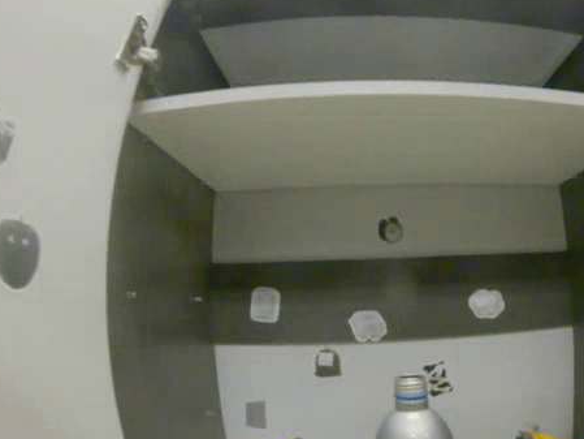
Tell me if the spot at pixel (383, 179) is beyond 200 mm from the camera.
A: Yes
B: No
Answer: A
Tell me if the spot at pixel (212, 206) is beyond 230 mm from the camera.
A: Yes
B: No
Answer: A
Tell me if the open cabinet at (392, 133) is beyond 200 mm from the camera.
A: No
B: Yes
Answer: B
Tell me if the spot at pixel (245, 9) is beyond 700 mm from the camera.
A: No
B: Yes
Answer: A
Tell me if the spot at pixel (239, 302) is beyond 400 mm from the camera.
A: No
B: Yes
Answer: B
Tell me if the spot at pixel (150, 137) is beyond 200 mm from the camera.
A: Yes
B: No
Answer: A
